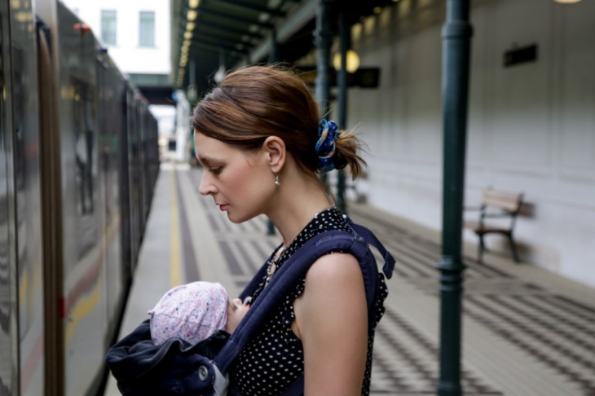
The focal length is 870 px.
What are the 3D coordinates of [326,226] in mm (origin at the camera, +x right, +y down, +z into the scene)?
(59, 59, 1779)

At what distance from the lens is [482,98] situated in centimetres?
1309

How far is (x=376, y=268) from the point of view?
67.6 inches

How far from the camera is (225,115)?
5.81 ft

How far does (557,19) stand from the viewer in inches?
413

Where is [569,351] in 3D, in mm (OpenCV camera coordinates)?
(2174, 1229, 6969)

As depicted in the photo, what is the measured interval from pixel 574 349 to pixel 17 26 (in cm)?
550

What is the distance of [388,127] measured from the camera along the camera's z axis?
19016 mm

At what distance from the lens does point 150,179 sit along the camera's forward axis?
66.3 ft

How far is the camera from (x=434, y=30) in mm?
15469

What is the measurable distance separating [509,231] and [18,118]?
9.25m

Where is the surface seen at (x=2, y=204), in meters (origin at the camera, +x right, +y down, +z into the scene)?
(-0.88, 0.02, 2.61)

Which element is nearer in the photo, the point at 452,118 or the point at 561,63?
the point at 452,118

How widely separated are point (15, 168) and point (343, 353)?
1600 mm

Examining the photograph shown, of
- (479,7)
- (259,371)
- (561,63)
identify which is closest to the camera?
(259,371)

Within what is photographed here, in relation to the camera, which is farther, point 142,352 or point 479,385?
point 479,385

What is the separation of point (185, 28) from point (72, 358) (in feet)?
70.3

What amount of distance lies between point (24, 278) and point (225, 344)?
55.7 inches

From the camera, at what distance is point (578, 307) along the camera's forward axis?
8703 mm

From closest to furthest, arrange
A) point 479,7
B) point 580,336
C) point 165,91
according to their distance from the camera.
point 580,336 → point 479,7 → point 165,91

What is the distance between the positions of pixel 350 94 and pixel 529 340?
54.9 ft

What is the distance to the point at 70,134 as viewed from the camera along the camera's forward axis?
13.7 feet

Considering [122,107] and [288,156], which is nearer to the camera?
[288,156]
